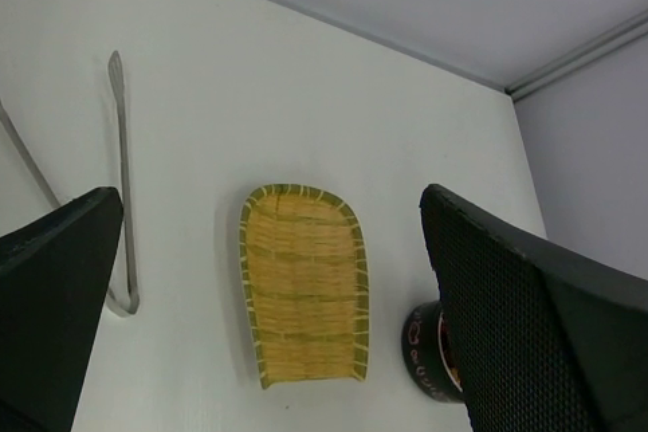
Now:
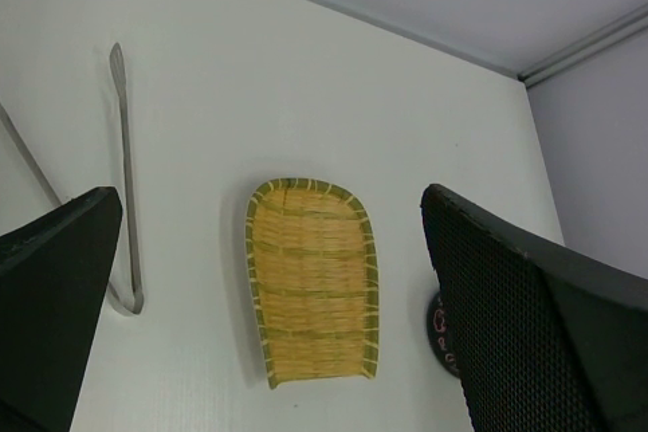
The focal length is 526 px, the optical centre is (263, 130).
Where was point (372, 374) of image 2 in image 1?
[362, 377]
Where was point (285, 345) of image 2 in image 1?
[277, 347]
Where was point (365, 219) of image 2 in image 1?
[356, 225]
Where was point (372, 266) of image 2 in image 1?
[362, 271]
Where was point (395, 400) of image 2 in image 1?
[384, 403]
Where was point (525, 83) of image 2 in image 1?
[512, 97]
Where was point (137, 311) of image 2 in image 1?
[133, 312]
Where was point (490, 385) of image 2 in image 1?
on the gripper
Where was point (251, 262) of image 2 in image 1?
[244, 265]
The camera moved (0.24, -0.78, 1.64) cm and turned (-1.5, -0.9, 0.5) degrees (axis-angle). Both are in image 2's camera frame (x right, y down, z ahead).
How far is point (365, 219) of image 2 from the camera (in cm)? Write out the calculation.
Match in image 1: (356, 225)
Lens distortion: small
Without the rotation = (356, 225) rotated by (1.5, 0.9, -0.5) degrees = (365, 210)
Disparity in y = 210 - 219 = -9 px, too small to triangulate
Depth by eye ~ 61.9 cm
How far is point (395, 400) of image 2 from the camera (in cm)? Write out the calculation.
Match in image 1: (384, 403)
Lens distortion: small
Without the rotation = (384, 403) rotated by (1.5, 0.9, -0.5) degrees = (393, 386)
Disparity in y = 386 - 400 = -14 px
Pixels from centre = 386 - 130 = 256 px
Depth = (focal length * move down - pixels from centre * move ahead) / disparity = (526 * (-0.78) - 256 * 1.64) / (-14) = (-410.28 - 419.84) / (-14) = -830.12 / (-14) = 59.3 cm
